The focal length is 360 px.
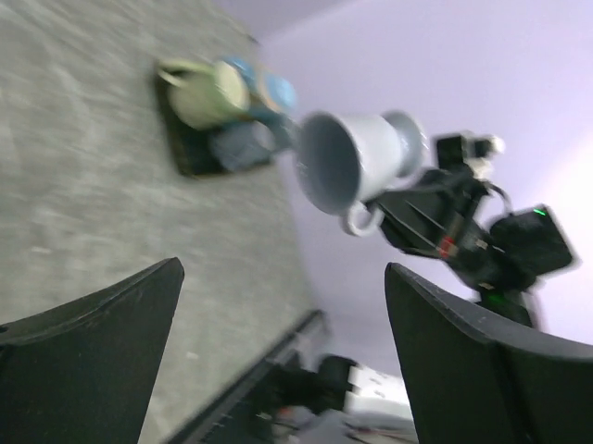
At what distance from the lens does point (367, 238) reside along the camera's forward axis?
87.6cm

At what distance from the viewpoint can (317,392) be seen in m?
0.605

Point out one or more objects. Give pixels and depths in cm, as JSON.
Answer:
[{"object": "black tray", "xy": [190, 157], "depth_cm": 58.4}, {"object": "pale green rounded vessel", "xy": [208, 92], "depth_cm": 54.5}]

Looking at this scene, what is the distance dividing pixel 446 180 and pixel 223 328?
403 millimetres

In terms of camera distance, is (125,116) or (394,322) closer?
(394,322)

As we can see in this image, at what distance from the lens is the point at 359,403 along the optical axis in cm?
58.8

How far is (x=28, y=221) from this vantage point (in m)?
0.348

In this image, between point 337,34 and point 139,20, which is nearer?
point 139,20

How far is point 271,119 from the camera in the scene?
0.680 m

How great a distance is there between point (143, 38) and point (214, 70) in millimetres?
122

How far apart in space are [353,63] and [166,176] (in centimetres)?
53.8

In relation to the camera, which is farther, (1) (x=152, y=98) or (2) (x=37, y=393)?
(1) (x=152, y=98)

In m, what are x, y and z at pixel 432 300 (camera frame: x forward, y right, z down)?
(0.100, 0.038, 0.021)

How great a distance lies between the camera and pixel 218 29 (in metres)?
0.751

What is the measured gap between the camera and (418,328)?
0.107 meters

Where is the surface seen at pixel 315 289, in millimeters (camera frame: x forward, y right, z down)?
(947, 53, 171)

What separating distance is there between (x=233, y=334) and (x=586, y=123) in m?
0.765

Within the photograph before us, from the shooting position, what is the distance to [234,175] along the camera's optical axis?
698 millimetres
